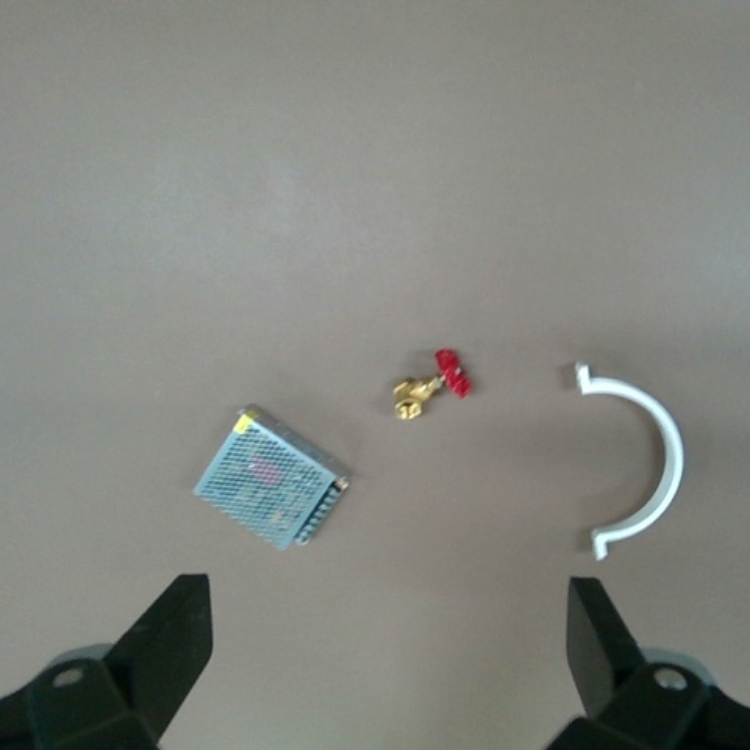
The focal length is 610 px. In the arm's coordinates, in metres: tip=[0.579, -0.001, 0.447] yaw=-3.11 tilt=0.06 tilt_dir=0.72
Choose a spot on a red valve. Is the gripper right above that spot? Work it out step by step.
Red valve: pixel (450, 371)
Going straight down, the gripper lands at: (437, 390)
Offset right in the picture ~ 0.014 m
Offset up in the picture ~ 0.021 m
Picture right, in the arm's axes = (cos(yaw), sin(yaw)) = (cos(-3.11), sin(-3.11)) = (-1.000, -0.032)
Picture up, in the arm's axes = (-sin(yaw), cos(yaw)) = (0.032, -1.000)
Move = offset right * picture right + offset up * picture up = 0.014 * (-1.000, -0.032) + 0.021 * (0.032, -1.000) = (-0.013, -0.021) m
Goal = tip + move = (0.579, -0.001) + (-0.013, -0.021) = (0.566, -0.022) m
Length of the move = sqrt((-0.013)**2 + (-0.021)**2) = 0.025 m
Lined up (within 0.02 m)? 0.025 >= 0.02, so no
